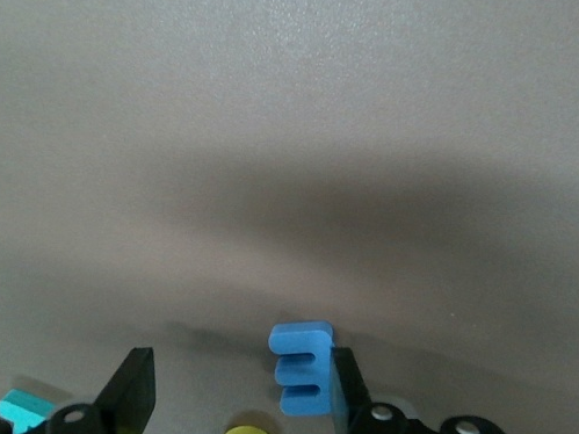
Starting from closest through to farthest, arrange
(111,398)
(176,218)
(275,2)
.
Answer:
1. (111,398)
2. (275,2)
3. (176,218)

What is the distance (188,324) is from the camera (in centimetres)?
18.5

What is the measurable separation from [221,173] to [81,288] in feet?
0.259

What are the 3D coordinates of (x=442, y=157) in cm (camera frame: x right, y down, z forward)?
(5.3, -2.1, 15.8)

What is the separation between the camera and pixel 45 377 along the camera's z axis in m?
0.199

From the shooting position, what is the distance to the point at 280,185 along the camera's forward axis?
0.166 metres

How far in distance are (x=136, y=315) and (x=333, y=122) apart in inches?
4.41

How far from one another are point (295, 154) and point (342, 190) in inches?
0.86

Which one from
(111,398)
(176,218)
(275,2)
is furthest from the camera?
(176,218)

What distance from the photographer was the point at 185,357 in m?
0.189

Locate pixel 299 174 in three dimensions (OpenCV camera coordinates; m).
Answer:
(0.004, -0.016, 0.165)

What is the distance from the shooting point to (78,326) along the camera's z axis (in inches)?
7.49

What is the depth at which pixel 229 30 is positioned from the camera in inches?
6.05

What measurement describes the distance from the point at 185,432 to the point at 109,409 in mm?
91

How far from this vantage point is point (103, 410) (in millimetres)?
118

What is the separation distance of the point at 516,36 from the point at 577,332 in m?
0.108

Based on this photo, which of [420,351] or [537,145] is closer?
[537,145]

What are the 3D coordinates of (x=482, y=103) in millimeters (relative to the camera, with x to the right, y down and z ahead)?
(65, -38, 153)

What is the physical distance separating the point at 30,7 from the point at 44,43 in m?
0.013

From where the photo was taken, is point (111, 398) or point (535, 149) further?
point (535, 149)

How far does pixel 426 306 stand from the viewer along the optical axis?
173 millimetres

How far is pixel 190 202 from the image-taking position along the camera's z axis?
171 mm

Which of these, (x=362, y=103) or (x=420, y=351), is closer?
(x=362, y=103)
